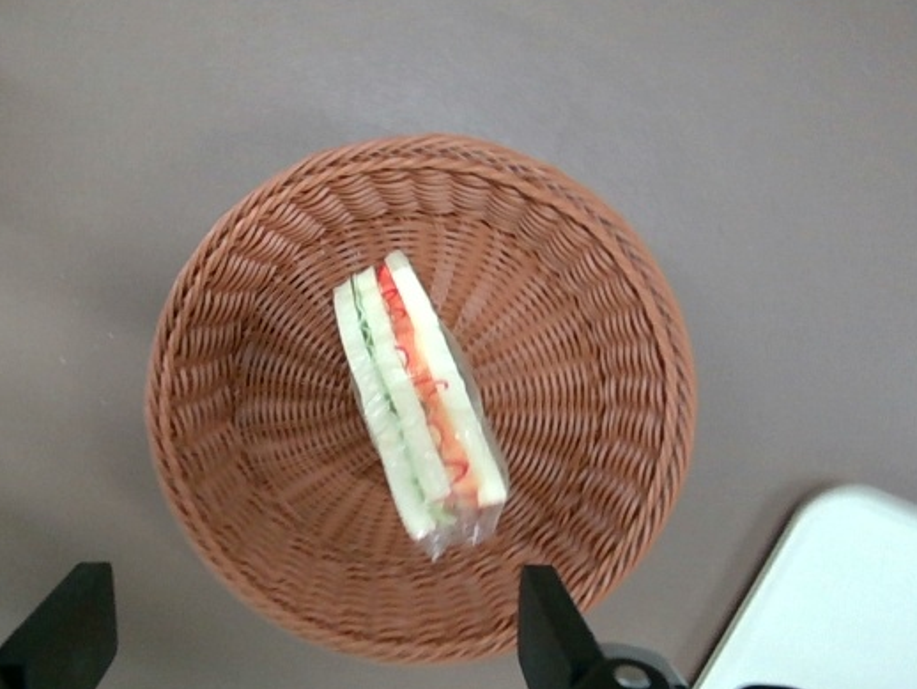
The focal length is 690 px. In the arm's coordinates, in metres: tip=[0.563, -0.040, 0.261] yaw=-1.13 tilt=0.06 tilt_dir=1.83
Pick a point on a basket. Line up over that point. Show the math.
Basket: pixel (558, 309)
Going straight down, the gripper lands at: (365, 409)
Error right in the image: about 0.107 m
Error up in the image: about 0.041 m
Image right, in the arm's axes = (cos(yaw), sin(yaw)) = (cos(-1.13), sin(-1.13)) = (0.427, -0.904)
Image up, in the arm's axes = (-sin(yaw), cos(yaw)) = (0.904, 0.427)
Move = error right * image right + error up * image up = 0.107 * (0.427, -0.904) + 0.041 * (0.904, 0.427) = (0.083, -0.079) m
Goal = tip + move = (0.563, -0.040) + (0.083, -0.079) = (0.646, -0.119) m
Distance to move = sqrt(0.083^2 + (-0.079)^2) = 0.115 m
Lined up to begin with (within 0.02 m)? 0.115 >= 0.02, so no
